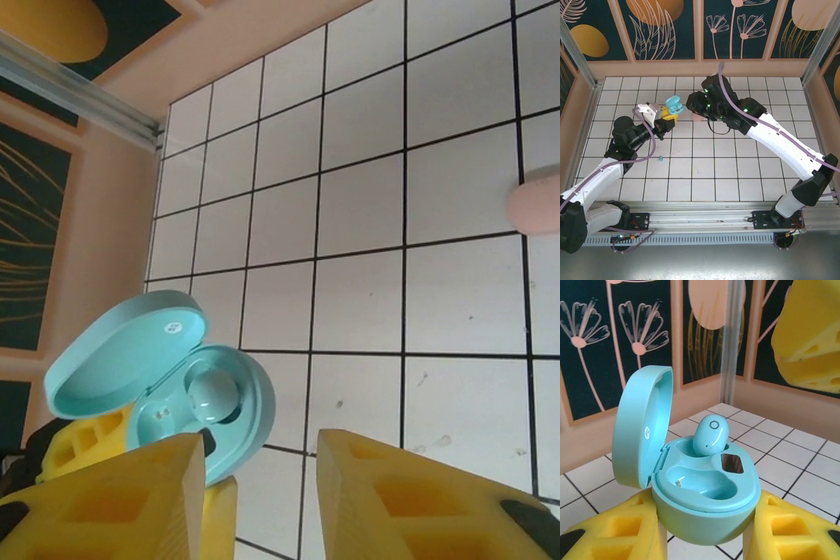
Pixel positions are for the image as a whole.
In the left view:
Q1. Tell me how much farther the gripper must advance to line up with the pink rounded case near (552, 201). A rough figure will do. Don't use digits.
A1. Twenty-six centimetres

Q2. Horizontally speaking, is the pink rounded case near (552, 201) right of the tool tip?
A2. Yes

